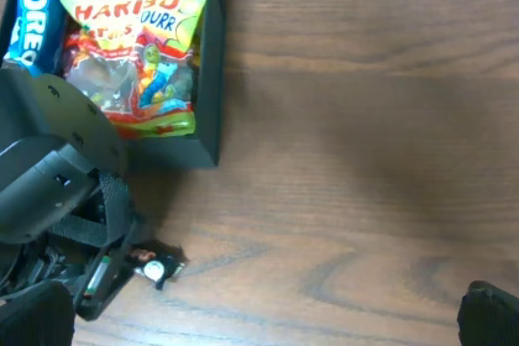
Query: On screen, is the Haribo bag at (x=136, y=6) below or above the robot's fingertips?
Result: above
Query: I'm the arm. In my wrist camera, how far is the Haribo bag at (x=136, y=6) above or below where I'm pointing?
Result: up: 5 cm
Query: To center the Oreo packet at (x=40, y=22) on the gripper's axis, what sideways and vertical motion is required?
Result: left: 20 cm, up: 4 cm
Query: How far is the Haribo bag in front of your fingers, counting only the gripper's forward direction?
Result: ~31 cm
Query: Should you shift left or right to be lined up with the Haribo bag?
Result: left
